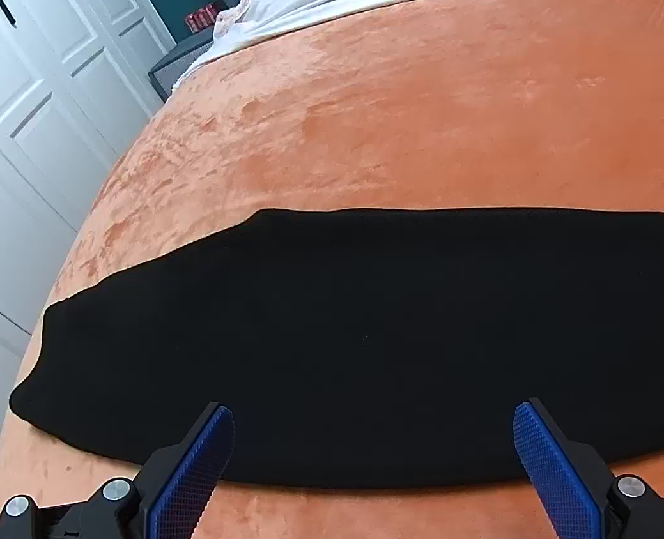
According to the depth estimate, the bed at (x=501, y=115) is 36.6 cm from the camera.
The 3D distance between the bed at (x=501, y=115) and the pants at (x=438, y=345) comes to 27.5 cm.
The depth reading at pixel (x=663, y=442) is 14.1 cm.
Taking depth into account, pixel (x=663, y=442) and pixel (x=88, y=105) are 179.4 cm apart.
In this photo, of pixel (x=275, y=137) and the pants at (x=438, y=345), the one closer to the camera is the pants at (x=438, y=345).
